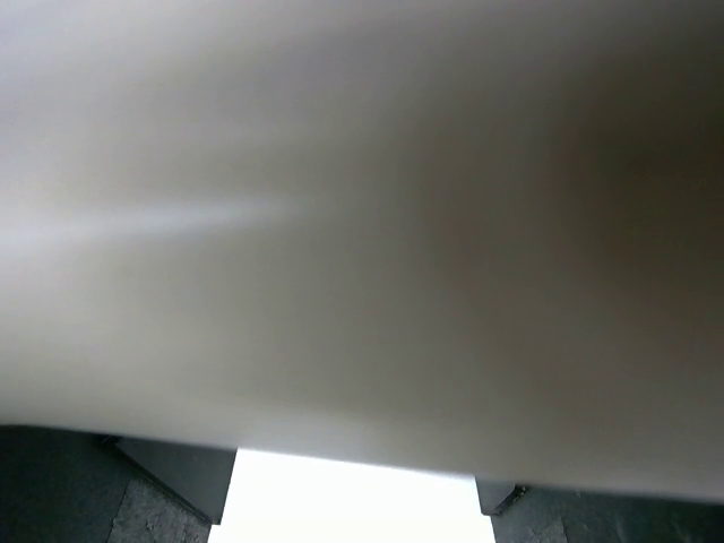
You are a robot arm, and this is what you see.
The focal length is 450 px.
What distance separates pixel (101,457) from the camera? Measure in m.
0.065 m
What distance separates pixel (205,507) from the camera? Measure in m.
0.102 m
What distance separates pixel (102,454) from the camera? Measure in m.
0.065 m
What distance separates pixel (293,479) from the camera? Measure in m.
0.235 m
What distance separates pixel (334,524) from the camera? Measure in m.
0.222 m
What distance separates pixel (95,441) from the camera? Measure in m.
0.064 m
